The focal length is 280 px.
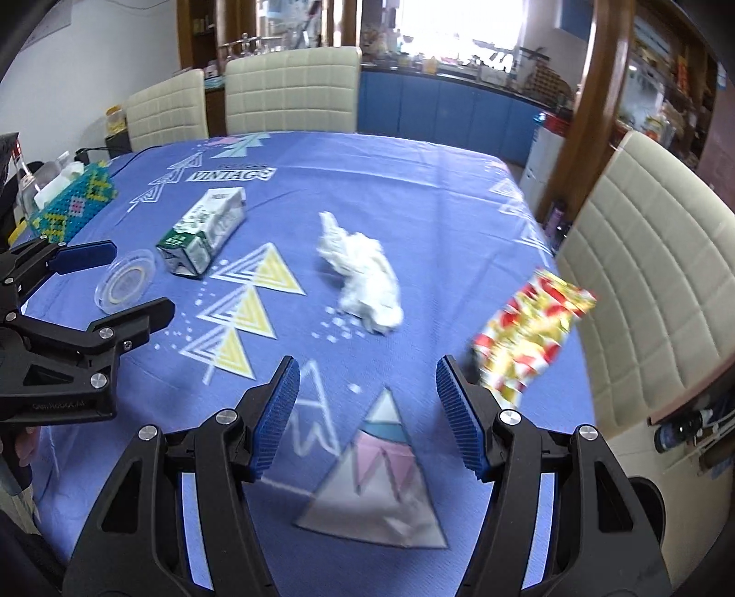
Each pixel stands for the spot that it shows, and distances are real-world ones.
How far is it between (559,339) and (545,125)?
1959 mm

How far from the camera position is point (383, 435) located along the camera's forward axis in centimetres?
16.0

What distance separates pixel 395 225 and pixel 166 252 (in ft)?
0.779

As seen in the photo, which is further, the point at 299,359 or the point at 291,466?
the point at 299,359

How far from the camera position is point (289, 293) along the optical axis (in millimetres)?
233

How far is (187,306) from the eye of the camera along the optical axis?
0.715 feet

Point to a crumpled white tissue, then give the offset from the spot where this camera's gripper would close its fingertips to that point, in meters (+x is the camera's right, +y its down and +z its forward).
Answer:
[363, 276], offset (-0.003, -0.050, 0.081)

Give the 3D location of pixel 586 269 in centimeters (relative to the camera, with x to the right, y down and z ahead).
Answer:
(40.6, -4.7, 40.5)

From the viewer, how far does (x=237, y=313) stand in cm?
21.7

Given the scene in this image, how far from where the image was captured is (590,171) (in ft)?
3.818

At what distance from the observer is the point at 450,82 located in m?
2.126

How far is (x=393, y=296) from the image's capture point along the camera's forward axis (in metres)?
0.214

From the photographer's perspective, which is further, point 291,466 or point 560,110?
point 560,110

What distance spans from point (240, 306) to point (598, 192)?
0.584m

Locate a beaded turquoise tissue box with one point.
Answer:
(74,202)

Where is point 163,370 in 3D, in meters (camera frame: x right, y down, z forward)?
(-0.160, 0.060, 0.176)

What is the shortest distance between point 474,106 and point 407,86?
27.72 inches

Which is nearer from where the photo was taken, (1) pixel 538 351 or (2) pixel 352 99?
(1) pixel 538 351

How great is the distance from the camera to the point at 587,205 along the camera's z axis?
399 mm

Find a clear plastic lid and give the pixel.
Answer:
(125, 281)
